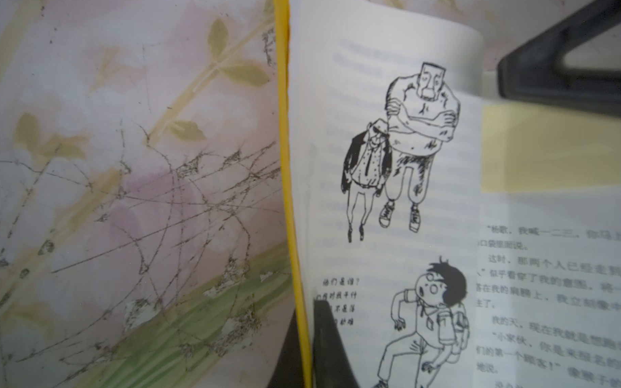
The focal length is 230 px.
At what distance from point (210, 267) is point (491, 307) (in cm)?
15.6

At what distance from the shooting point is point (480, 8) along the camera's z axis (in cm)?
16.2

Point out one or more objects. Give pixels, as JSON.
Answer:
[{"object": "pale yellow sticky note", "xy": [553, 149]}]

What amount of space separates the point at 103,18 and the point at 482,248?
10.04 inches

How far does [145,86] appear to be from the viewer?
0.135 metres

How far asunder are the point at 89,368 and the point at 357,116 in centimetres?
19.0

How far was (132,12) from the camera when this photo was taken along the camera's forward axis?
13.7 cm

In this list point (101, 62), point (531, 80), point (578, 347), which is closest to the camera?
point (531, 80)

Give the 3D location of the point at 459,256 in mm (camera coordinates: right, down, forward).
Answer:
(82, 32, 125)

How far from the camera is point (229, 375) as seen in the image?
0.422 ft

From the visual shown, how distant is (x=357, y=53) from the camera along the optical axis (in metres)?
0.132

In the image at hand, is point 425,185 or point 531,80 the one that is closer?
point 531,80

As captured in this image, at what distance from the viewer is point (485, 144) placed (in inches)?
5.06

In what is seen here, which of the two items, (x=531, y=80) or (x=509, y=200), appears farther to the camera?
(x=509, y=200)

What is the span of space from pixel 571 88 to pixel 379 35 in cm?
9.4

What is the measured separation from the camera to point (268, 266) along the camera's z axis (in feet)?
0.444

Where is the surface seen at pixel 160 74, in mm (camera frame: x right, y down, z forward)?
(-91, -68, 136)

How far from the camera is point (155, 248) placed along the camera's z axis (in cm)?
12.9
